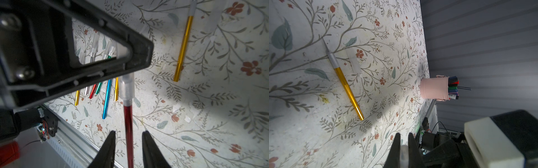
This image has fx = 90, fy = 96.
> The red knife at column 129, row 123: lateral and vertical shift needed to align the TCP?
Move the gripper 0.2 centimetres to the left and 2.1 centimetres up.
